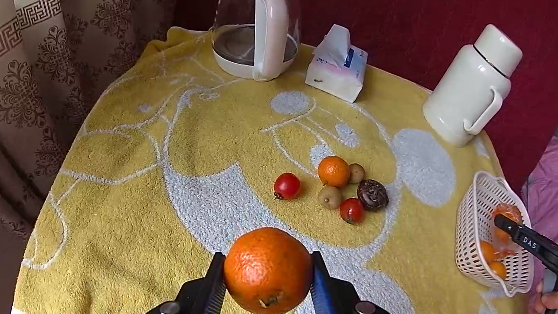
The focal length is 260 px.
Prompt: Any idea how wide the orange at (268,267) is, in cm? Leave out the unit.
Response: 3.7

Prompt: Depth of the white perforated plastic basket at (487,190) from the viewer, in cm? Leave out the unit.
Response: 29.6

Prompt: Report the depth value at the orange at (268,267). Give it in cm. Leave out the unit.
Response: 9.6

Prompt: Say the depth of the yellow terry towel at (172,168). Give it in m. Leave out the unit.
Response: 0.297

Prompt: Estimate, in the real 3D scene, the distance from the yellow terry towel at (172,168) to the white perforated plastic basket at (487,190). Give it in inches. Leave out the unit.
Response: 17.8

